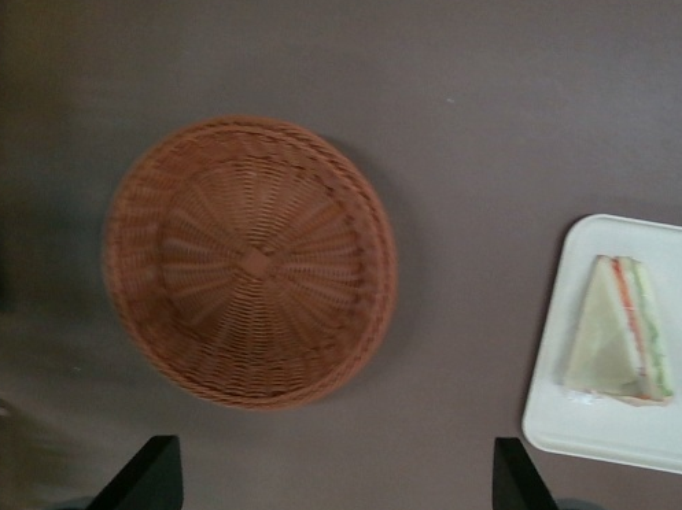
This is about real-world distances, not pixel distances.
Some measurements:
Point (56, 102) lies at a distance from point (218, 85) of about 174 mm.
Of point (523, 261) and point (102, 402), the shallower in depth is point (523, 261).
From where the picture was taken, point (218, 85) is about 551 mm away.
